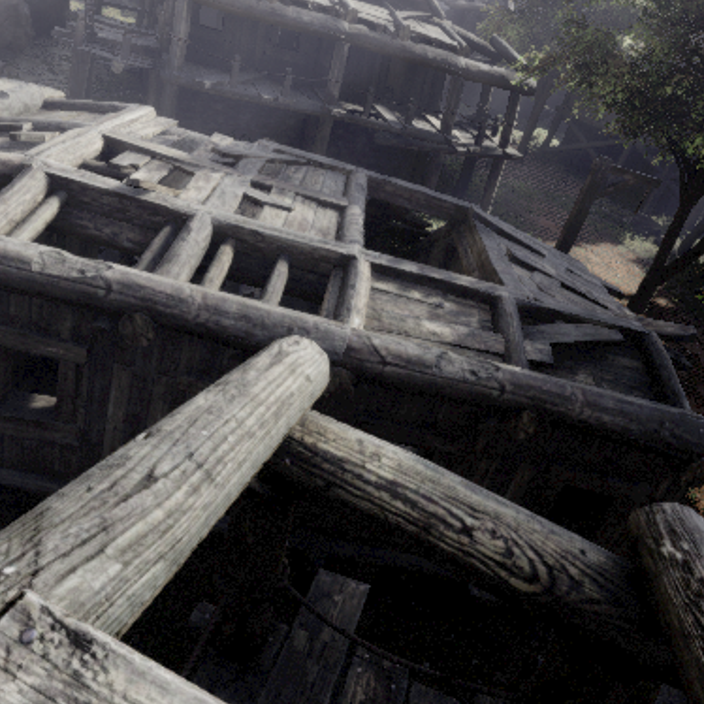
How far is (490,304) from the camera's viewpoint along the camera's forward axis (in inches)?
339

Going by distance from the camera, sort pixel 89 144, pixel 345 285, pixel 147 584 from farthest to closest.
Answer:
pixel 89 144 → pixel 345 285 → pixel 147 584

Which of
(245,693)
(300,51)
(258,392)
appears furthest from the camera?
(300,51)

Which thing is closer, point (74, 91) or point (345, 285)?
point (345, 285)

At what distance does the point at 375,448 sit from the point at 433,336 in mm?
4401

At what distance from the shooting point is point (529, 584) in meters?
3.18

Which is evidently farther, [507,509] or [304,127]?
[304,127]

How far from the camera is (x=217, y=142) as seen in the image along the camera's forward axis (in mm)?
11732

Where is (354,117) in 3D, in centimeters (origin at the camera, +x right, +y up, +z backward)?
(11, 734, -1886)

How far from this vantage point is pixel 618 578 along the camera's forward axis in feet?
10.5

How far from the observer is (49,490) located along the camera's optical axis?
24.7ft

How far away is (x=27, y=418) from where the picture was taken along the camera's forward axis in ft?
23.4

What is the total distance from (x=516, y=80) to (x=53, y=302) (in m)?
17.7

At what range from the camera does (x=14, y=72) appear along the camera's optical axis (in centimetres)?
2074

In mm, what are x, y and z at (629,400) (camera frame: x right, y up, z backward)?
(3235, -554, -6989)

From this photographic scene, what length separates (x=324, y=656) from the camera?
4.80 metres

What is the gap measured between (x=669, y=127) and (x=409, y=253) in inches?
329

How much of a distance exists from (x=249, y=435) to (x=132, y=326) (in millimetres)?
4683

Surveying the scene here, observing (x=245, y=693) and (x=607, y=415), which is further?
(x=607, y=415)

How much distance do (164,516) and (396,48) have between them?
19285mm

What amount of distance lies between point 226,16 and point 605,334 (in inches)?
623

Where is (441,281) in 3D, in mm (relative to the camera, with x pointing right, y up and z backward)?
(1270, 1001, -8497)

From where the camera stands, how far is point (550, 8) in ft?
96.8
